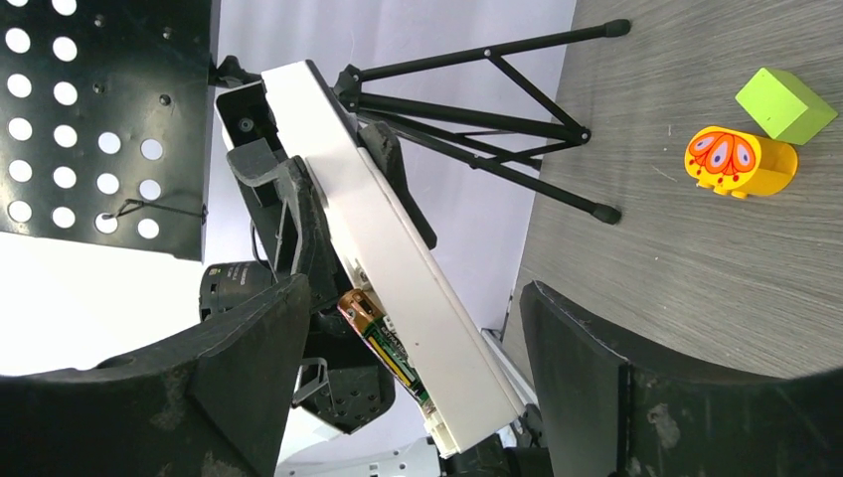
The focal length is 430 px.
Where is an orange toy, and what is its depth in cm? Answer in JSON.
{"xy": [742, 164], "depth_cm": 28.6}
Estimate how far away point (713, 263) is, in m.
0.33
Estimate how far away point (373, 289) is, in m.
0.14
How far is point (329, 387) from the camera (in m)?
0.31
